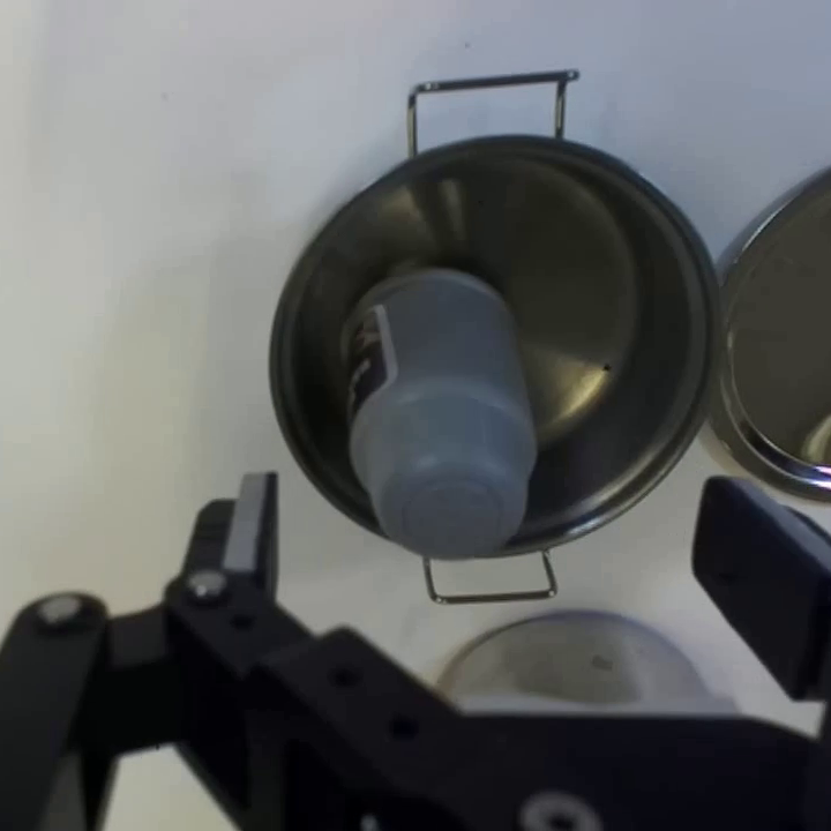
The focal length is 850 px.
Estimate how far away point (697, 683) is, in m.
0.268
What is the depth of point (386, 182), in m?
0.183
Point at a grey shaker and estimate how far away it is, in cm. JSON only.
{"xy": [447, 392], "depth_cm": 17.0}
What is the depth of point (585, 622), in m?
0.260
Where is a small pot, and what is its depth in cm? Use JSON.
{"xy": [558, 231], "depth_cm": 19.8}
